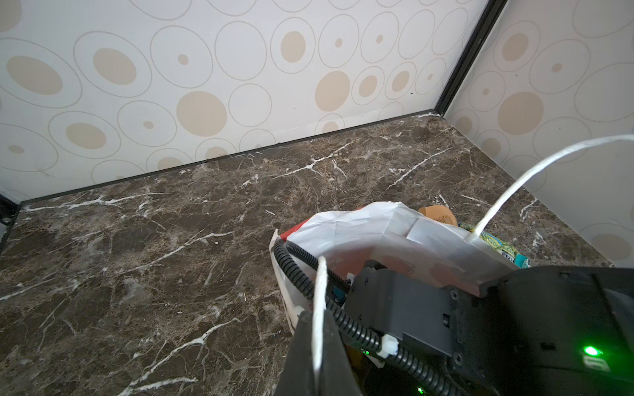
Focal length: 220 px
What's the range from the camera to point column 390, row 180? [millimeters] 558
Checking: how far is point column 396, row 137 from point column 128, row 146? [millimeters] 683
Could you check which is nearer to the camera, point column 396, row 137 or point column 164, row 342? point column 164, row 342
Would point column 128, row 146 be farther from the viewpoint than point column 98, row 311? Yep
Point column 531, row 327 closer than point column 338, row 377? Nope
Q: distance between point column 164, row 342 and point column 531, row 327? [millimeters] 431
